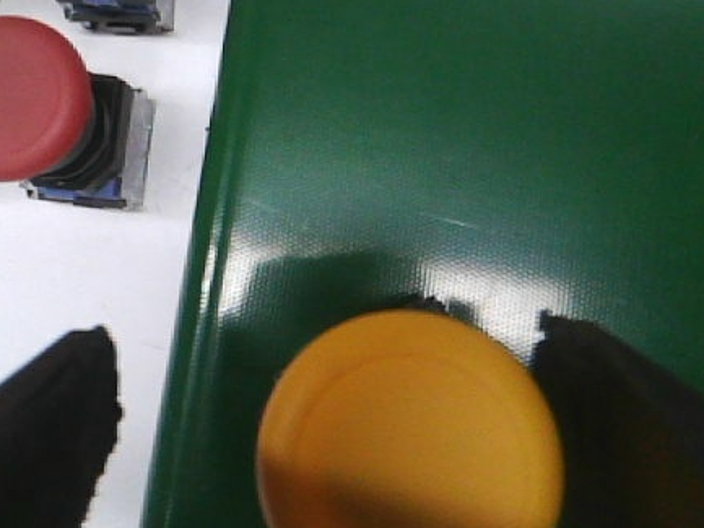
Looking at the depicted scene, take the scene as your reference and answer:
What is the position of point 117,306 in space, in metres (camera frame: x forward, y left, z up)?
(0.250, 0.073, -0.013)

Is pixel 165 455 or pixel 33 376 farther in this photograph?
pixel 165 455

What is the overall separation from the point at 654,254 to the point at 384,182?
0.061 m

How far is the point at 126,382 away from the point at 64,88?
0.346 feet

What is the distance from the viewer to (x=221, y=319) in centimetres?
18.0

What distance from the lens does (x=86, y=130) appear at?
0.194 metres

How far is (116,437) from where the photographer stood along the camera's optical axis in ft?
0.395

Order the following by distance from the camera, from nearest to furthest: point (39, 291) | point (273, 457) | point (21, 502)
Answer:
point (21, 502), point (273, 457), point (39, 291)

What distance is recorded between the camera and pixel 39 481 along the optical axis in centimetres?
9.2

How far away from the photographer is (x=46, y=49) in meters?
0.175

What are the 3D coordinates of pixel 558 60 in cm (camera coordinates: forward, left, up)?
(18.1, -4.7, 4.6)

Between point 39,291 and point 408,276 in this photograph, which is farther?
point 39,291

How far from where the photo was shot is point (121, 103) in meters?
0.217

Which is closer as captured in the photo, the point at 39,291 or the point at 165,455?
the point at 165,455

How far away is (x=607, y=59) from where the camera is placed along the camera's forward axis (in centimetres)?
18.1

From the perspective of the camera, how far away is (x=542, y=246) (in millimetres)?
180

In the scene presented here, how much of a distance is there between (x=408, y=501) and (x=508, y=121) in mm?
102

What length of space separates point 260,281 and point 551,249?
2.57 inches

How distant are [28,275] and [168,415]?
9.6 cm

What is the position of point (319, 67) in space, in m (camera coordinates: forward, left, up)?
(0.182, 0.007, 0.045)

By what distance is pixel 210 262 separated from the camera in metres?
0.182

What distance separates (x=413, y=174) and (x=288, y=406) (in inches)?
3.39

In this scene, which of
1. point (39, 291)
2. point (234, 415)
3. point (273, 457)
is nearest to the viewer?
point (273, 457)
